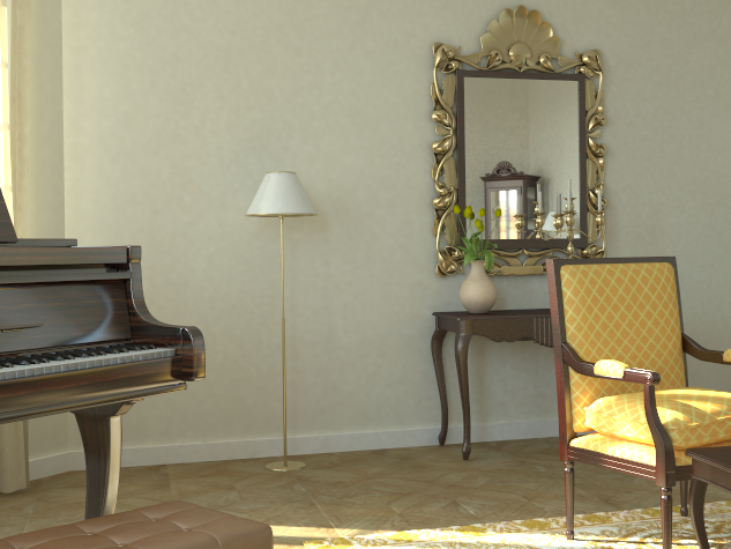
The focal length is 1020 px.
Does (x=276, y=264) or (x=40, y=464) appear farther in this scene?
(x=276, y=264)

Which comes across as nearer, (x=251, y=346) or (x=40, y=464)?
(x=40, y=464)

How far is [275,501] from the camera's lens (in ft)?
15.5

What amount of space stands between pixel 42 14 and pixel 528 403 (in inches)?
136

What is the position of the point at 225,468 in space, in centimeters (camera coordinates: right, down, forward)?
(-73, 102, 546)

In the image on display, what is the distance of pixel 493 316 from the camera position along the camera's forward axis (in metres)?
5.48

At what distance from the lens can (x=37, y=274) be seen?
294 centimetres

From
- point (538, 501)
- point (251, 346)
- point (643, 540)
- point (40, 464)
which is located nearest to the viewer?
point (643, 540)

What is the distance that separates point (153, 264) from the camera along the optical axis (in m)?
5.60

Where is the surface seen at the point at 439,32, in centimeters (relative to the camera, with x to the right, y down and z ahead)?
(43, -141, 593)

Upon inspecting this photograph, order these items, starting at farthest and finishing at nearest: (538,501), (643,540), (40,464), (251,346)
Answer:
(251,346) > (40,464) > (538,501) > (643,540)

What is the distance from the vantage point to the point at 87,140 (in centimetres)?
551

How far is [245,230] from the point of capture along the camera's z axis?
5.70 meters

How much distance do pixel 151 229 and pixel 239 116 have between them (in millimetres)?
784

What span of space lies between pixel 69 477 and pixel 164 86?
6.92 ft

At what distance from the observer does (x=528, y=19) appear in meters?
6.04

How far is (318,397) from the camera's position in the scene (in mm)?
5812

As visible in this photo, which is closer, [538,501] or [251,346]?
[538,501]

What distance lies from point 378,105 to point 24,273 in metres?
3.27

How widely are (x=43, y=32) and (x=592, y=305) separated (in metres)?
3.22

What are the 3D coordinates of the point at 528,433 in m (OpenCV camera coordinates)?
(0.97, 0.95, 6.08)

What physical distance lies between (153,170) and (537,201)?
2.22 m

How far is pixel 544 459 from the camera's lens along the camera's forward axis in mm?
5474
